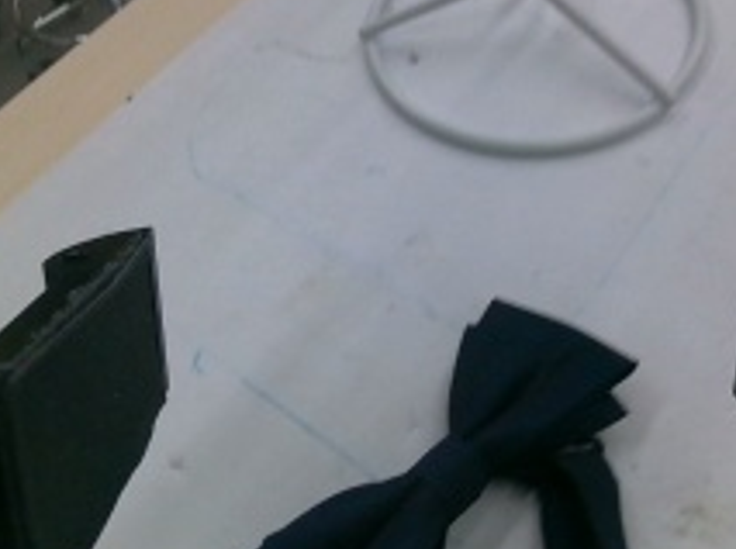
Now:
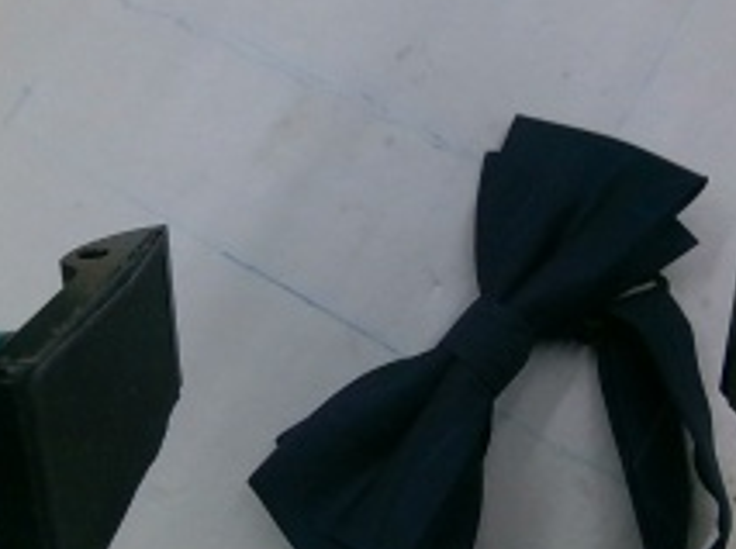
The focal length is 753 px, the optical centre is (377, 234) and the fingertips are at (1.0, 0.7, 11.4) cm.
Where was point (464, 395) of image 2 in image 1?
[424, 512]
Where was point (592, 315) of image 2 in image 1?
[539, 462]
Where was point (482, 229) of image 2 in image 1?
[456, 384]
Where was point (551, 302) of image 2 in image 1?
[506, 443]
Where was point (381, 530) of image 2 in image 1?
out of view
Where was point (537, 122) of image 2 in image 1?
[508, 306]
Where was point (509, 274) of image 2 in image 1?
[474, 419]
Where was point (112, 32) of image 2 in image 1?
[183, 197]
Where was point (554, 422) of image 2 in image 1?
out of view
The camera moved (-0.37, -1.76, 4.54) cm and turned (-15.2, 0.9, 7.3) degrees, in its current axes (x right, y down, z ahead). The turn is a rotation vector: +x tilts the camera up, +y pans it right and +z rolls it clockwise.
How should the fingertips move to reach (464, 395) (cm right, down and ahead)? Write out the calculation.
Same point in image 1: (424, 512)
Lens distortion: small
Without the rotation = (424, 512) rotated by (15.2, -0.9, -7.3) degrees = (430, 294)
Parallax in y = 294 − 395 = -101 px
Pixels from centre = 294 − 234 = 60 px
Depth = (focal length × move down − pixels from centre × move ahead) ÷ parallax = (753 × (-1.76) − 60 × 4.54) ÷ (-101) = (-1325.28 − 272.4) ÷ (-101) = -1597.68 ÷ (-101) = 15.8 cm
Right of the camera = (x − centre x) × depth ÷ focal length = (464 − 377) × 15.8 ÷ 753 = 1.8 cm
Down from the camera = (y − centre y) × depth ÷ focal length = (395 − 234) × 15.8 ÷ 753 = 3.4 cm
Offset = (right, down, depth) − fingertips = (1.8, 3.4, 15.8) − (1.0, 0.7, 11.4) = (0.8, 2.7, 4.4) cm
Would closing now pinch that exact spot? no
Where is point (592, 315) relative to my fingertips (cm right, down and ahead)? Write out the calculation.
Same point in image 1: (539, 462)
Lens distortion: small
Without the rotation = (539, 462) rotated by (15.2, -0.9, -7.3) degrees = (535, 235)
Parallax in y = 235 − 315 = -80 px
Pixels from centre = 235 − 234 = 1 px
Depth = (focal length × move down − pixels from centre × move ahead) ÷ parallax = (753 × (-1.76) − 1 × 4.54) ÷ (-80) = (-1325.28 − 4.54) ÷ (-80) = -1329.82 ÷ (-80) = 16.6 cm
Right of the camera = (x − centre x) × depth ÷ focal length = (592 − 377) × 16.6 ÷ 753 = 4.7 cm
Down from the camera = (y − centre y) × depth ÷ focal length = (315 − 234) × 16.6 ÷ 753 = 1.8 cm
Offset = (right, down, depth) − fingertips = (4.7, 1.8, 16.6) − (1.0, 0.7, 11.4) = (3.7, 1.1, 5.2) cm
Would closing now pinch that exact spot? no
